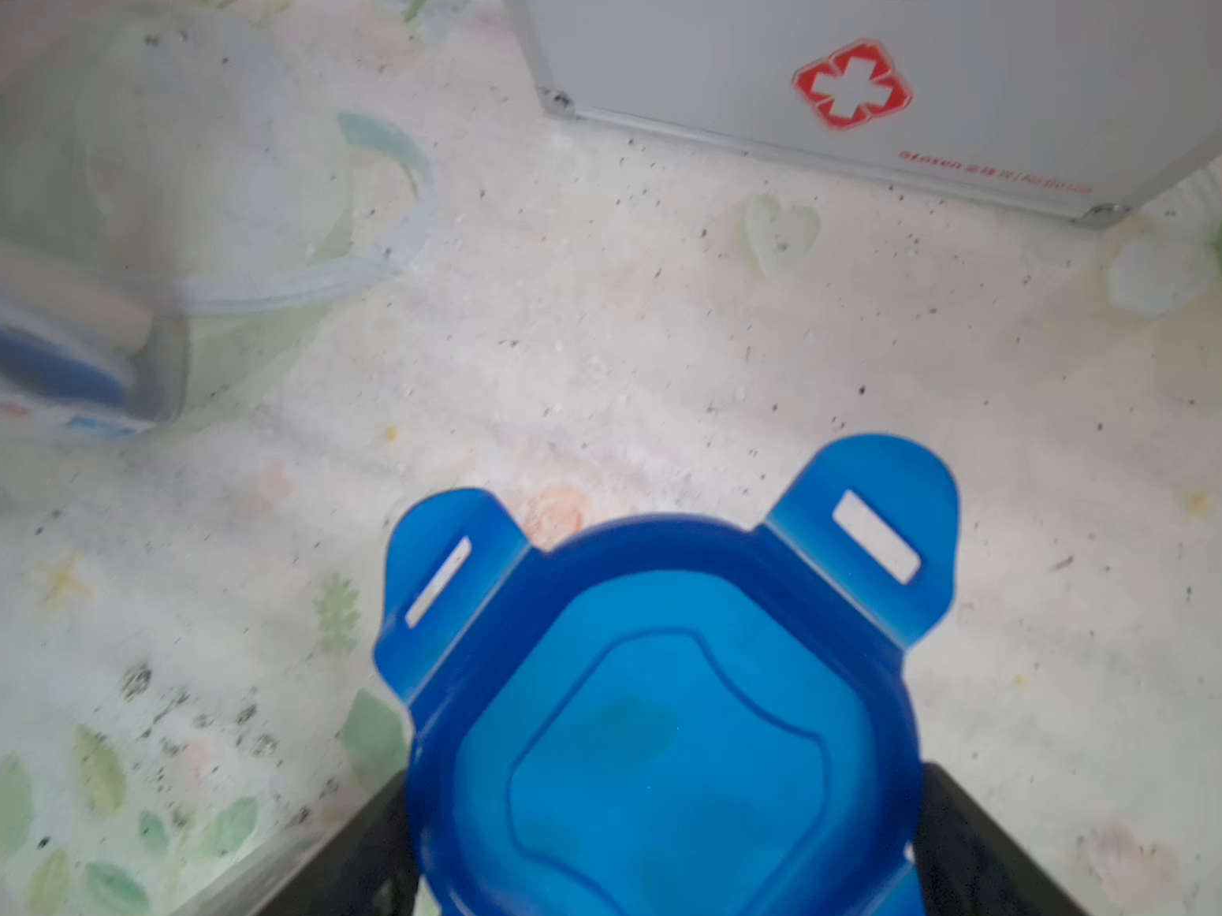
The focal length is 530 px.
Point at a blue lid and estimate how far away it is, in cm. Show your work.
Location: (664, 763)
Edges: (392, 687), (903, 687)
Size in pixels = 903 - 392 = 511 px
Physical size ≈ 8.1 cm
Depth = focal length · physical size / size in pixels = 530 · 8.1 / 511 = 8.4 cm
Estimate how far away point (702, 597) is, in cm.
8.3
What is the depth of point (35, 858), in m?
0.262
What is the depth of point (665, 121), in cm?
23.3
